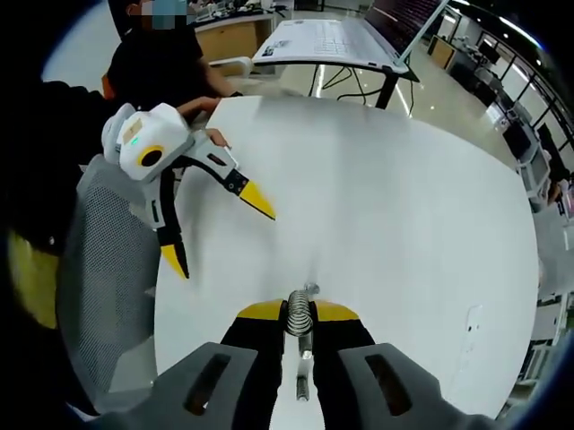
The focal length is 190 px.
I'd like to know the distance between the spot at (x=251, y=86) and the spring near (x=299, y=315). In cm, please. 89.4
I'd like to know the distance between the spot at (x=151, y=256) and the spot at (x=309, y=173). In cm, please. 31.5
I'd like to know the distance between the spot at (x=304, y=313) and the spot at (x=154, y=208). In cm, please. 19.5
I'd like to know the distance between the spot at (x=278, y=176) and the spot at (x=271, y=216). In cm, please. 11.1
In this image, is the spring near (x=299, y=315) over 17 cm away from the camera? True or false? False
